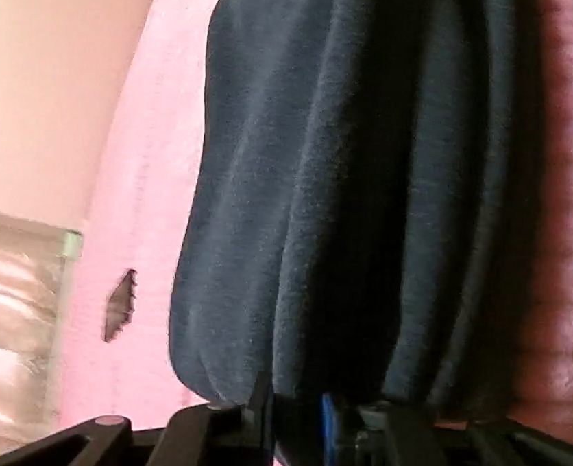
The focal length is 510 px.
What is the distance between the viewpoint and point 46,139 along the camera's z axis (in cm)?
132.3

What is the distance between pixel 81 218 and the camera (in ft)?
4.471

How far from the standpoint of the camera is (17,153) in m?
1.284

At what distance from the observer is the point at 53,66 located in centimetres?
133.0

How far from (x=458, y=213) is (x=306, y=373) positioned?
6.0 centimetres

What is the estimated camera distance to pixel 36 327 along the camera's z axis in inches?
68.85

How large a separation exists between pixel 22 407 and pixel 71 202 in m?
0.915

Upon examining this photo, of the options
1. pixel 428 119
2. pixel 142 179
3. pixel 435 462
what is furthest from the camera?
pixel 142 179

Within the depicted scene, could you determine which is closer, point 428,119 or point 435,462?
point 435,462

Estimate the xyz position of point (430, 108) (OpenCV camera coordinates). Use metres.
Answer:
(0.041, -0.037, 0.141)

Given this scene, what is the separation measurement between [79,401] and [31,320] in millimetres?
1101

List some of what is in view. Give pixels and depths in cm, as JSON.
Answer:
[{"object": "garment", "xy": [349, 180], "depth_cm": 12.9}]

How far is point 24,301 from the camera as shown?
1.737 m

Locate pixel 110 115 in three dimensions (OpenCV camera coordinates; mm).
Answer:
(-515, -346, 1408)

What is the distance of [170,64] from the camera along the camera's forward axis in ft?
2.357

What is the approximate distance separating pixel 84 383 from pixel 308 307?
2.584 feet

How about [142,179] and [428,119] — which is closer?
[428,119]

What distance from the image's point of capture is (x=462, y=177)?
138 mm
